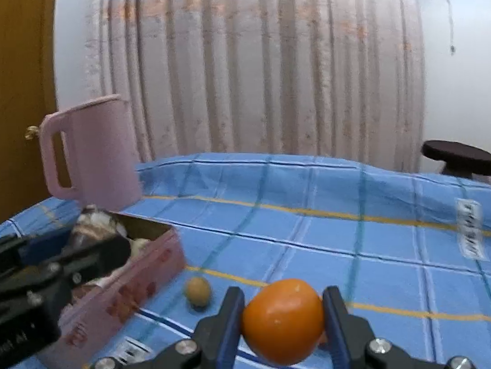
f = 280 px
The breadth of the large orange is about 0.035 m.
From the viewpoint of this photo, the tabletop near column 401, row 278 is 0.255 m away.
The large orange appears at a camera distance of 0.098 m.
